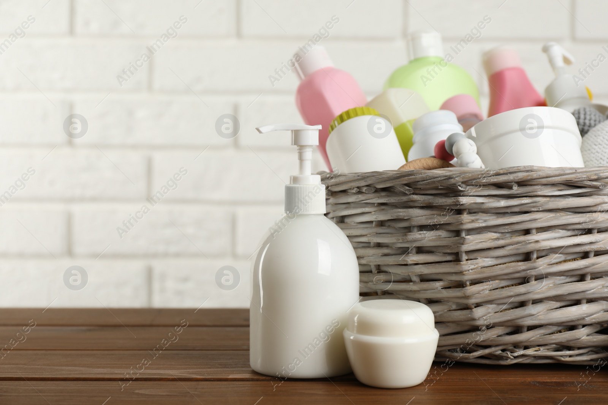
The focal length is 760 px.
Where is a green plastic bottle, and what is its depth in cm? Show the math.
Location: (431, 71)
Opposite edges: (410, 49), (479, 104)
Apparent size = √((479 − 410)² + (104 − 49)²) = 88 px
True size ≈ 7.7 cm
Depth = focal length × true size ÷ apparent size = 760 × 7.7 ÷ 88 = 66.5 cm
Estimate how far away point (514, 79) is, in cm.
66.5
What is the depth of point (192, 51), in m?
0.883
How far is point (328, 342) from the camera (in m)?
0.496
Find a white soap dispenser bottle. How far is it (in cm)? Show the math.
Location: (302, 280)
Opposite edges: (298, 377), (306, 125)
Apparent size = √((306 − 298)² + (377 − 125)²) = 252 px
True size ≈ 16.5 cm
Depth = focal length × true size ÷ apparent size = 760 × 16.5 ÷ 252 = 49.8 cm
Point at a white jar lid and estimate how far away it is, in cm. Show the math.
Location: (391, 319)
Opposite edges: (348, 317), (433, 320)
Apparent size = √((433 − 348)² + (320 − 317)²) = 85 px
True size ≈ 5.4 cm
Depth = focal length × true size ÷ apparent size = 760 × 5.4 ÷ 85 = 48.3 cm
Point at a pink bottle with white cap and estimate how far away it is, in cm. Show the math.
Location: (324, 92)
Opposite edges: (317, 46), (331, 169)
Apparent size = √((331 − 317)² + (169 − 46)²) = 124 px
True size ≈ 10.3 cm
Depth = focal length × true size ÷ apparent size = 760 × 10.3 ÷ 124 = 63.1 cm
